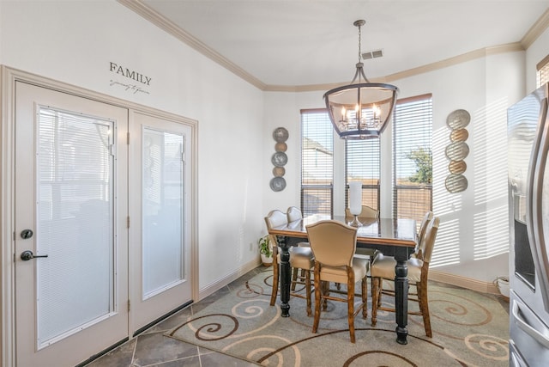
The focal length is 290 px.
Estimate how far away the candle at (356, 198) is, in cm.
331.8
